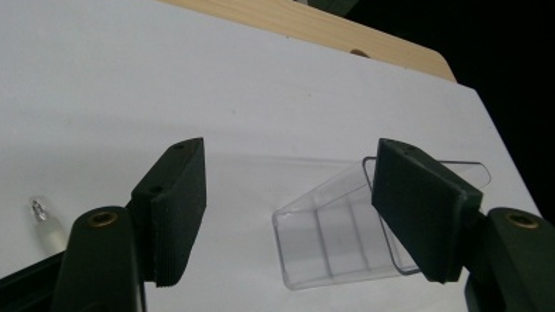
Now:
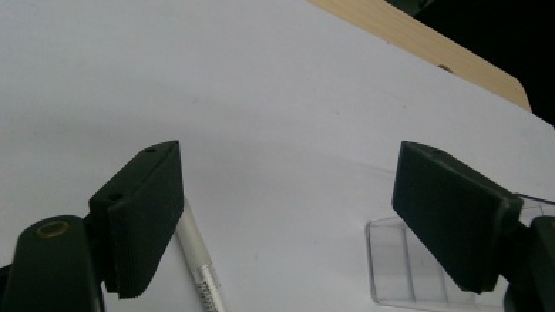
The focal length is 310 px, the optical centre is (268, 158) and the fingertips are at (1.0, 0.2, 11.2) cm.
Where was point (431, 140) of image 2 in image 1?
[342, 122]
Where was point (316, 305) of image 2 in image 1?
[221, 302]
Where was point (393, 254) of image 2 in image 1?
[305, 238]
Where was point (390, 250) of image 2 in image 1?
[301, 234]
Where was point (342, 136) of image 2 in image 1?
[240, 132]
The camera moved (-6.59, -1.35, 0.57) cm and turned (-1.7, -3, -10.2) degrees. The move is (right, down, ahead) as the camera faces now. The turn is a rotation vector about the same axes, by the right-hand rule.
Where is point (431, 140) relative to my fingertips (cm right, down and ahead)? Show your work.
Same point in image 1: (342, 122)
Lens distortion: small
Corrected for the turn = (342, 122) rotated by (1.7, 3, 10.2) degrees = (366, 127)
Shift in x = 366 - 431 = -65 px
Pixels from centre = 366 - 268 = 98 px
Depth = (focal length · move right - pixels from centre · move ahead) / shift = (310 · (-6.59) - 98 · 0.57) / (-65) = (-2042.9 - 55.86) / (-65) = -2098.76 / (-65) = 32.3 cm
Right of the camera = (x - centre x) · depth / focal length = (431 - 268) · 32.3 / 310 = 17.0 cm
Down from the camera = (y - centre y) · depth / focal length = (140 - 158) · 32.3 / 310 = -1.9 cm
From the fingertips = (right, down, depth) - fingertips = (17.0, -1.9, 32.3) - (1.0, 0.2, 11.2) = (16.0, -2.1, 21.1) cm
Would the fingertips close on that exact spot? no
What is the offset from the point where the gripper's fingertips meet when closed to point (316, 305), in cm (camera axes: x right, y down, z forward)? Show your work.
Same point in image 1: (221, 302)
Lens distortion: small
Corrected for the turn = (221, 302) rotated by (1.7, 3, 10.2) degrees = (215, 281)
Shift in x = 215 - 316 = -101 px
Pixels from centre = 215 - 268 = -53 px
Depth = (focal length · move right - pixels from centre · move ahead) / shift = (310 · (-6.59) - (-53) · 0.57) / (-101) = (-2042.9 - (-30.21)) / (-101) = -2012.69 / (-101) = 19.9 cm
Right of the camera = (x - centre x) · depth / focal length = (316 - 268) · 19.9 / 310 = 3.1 cm
Down from the camera = (y - centre y) · depth / focal length = (305 - 158) · 19.9 / 310 = 9.4 cm
From the fingertips = (right, down, depth) - fingertips = (3.1, 9.4, 19.9) - (1.0, 0.2, 11.2) = (2.1, 9.2, 8.7) cm
Would the fingertips close on that exact spot? no
